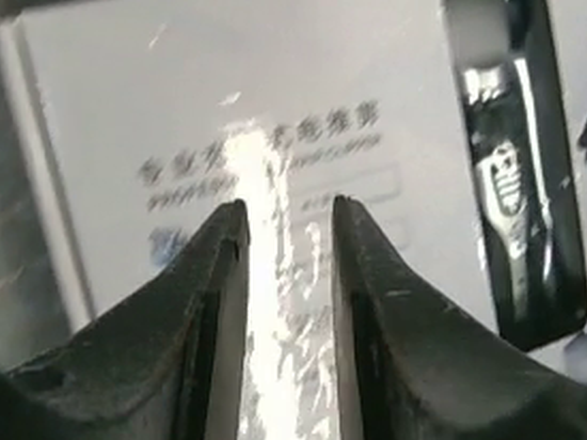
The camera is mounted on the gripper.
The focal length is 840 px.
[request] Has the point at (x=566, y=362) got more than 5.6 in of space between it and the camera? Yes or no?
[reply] Yes.
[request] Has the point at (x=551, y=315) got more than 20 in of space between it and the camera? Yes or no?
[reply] No.
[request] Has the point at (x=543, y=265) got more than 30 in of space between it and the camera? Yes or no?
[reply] No.
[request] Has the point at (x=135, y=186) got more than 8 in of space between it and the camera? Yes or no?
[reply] Yes.
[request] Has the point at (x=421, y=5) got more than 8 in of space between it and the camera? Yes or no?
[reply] Yes.
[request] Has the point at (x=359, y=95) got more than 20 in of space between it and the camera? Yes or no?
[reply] No.
